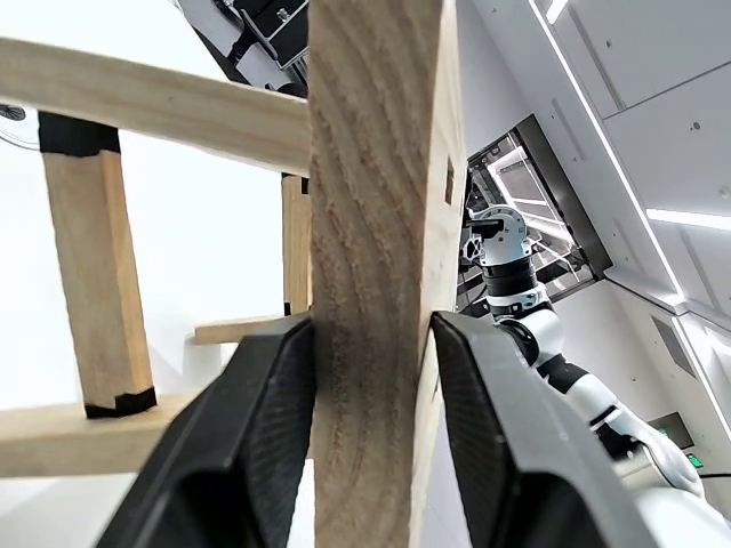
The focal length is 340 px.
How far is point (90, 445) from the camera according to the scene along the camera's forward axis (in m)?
0.120

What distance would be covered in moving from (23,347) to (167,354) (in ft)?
0.316

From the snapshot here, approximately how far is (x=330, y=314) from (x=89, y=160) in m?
0.095

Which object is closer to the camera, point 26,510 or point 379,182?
point 379,182

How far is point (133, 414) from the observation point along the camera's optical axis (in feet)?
0.413

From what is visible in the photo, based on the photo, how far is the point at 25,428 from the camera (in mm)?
125

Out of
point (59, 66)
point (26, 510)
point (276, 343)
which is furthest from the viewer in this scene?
point (26, 510)

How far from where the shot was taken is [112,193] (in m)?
0.113

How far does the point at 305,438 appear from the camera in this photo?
3.23 inches

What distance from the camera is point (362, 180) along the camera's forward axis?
0.264ft

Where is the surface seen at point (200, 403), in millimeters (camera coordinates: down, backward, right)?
(18, -61, -30)

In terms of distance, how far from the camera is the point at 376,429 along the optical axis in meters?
0.090

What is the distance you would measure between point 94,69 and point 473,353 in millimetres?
129

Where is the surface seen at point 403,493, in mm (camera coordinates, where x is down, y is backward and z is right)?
(51, -92, 8)

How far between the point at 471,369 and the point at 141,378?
12.0 cm

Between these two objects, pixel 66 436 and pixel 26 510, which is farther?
pixel 26 510

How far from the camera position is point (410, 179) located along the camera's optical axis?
0.079m
